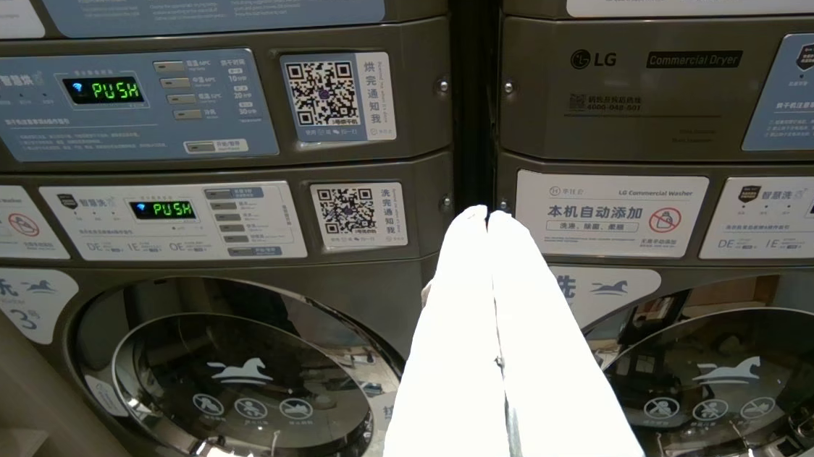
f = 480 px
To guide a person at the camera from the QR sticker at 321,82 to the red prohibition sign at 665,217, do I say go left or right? right
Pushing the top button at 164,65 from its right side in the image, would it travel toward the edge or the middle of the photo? the edge
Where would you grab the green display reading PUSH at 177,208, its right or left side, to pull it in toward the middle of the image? right
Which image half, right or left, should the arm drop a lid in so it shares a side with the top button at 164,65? left
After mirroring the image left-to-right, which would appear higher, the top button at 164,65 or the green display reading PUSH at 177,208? the top button
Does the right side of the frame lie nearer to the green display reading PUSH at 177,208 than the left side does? no
